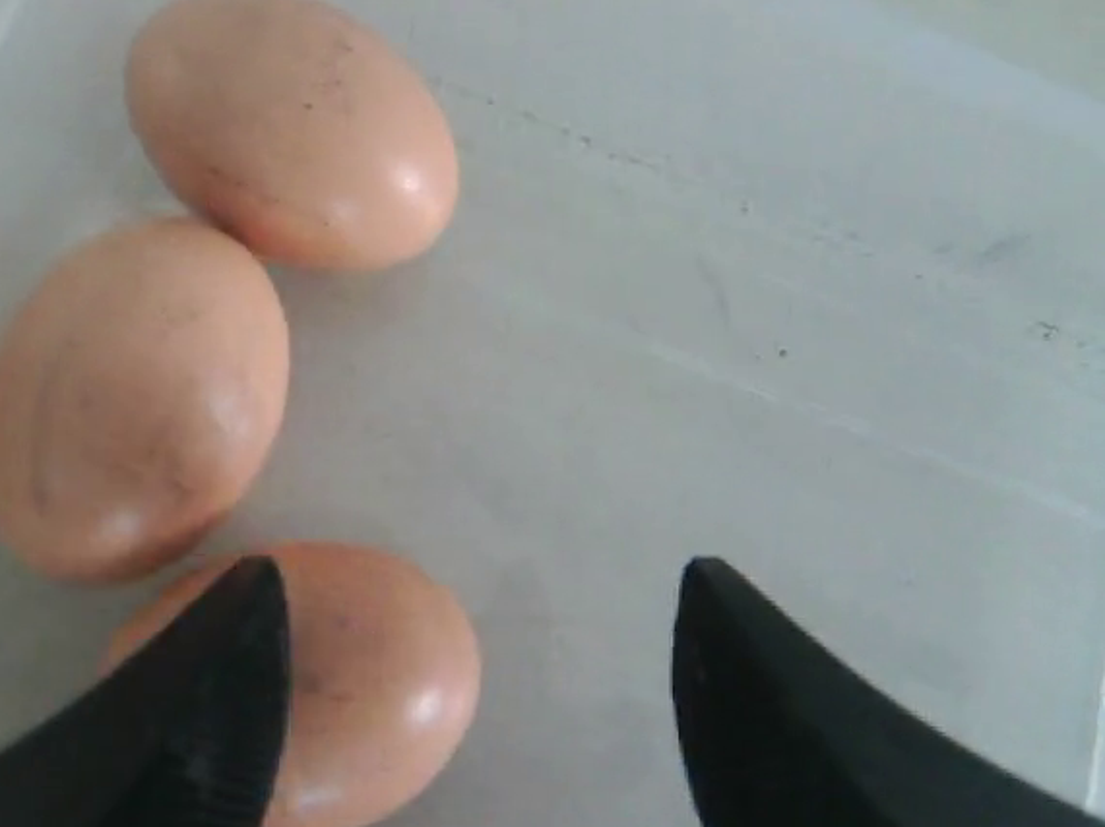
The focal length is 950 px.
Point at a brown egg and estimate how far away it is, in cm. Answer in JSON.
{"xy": [132, 396], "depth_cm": 13.0}
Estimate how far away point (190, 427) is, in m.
0.131
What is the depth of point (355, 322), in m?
0.180
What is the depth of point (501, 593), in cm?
17.5
